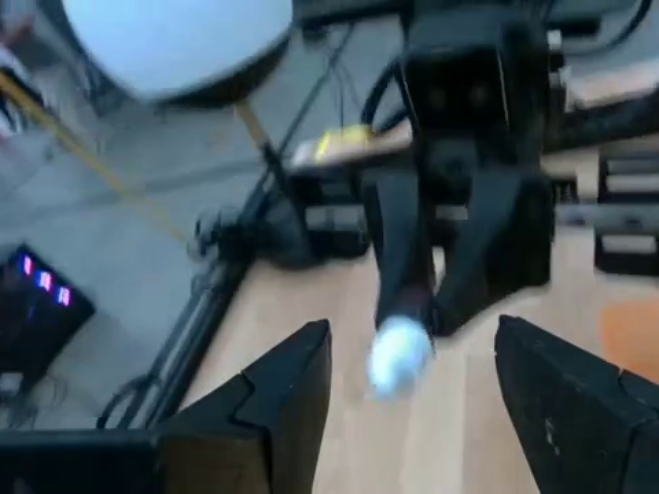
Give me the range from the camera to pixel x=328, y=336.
97 mm.
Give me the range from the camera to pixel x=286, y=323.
508 mm.
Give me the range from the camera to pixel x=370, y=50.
3853 mm.
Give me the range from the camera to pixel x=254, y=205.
618 mm.
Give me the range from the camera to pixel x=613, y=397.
61 mm.
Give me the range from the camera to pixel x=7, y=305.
2206 mm.
